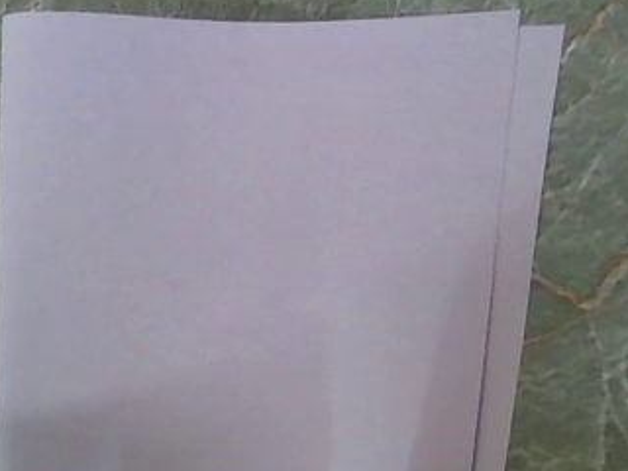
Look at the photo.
The distance between the lens and the spot at pixel <285, 20> is 11.4 cm.
The estimated depth of the spot at pixel <611, 97> from the camera is 8.1 cm.
The depth of the spot at pixel <238, 432> is 11.5 cm.
The estimated depth of the spot at pixel <401, 428> from the camera is 10.0 cm.
In camera coordinates, the spot at pixel <238, 30> has a depth of 11.5 cm.
The spot at pixel <413, 218> sits 9.8 cm from the camera.
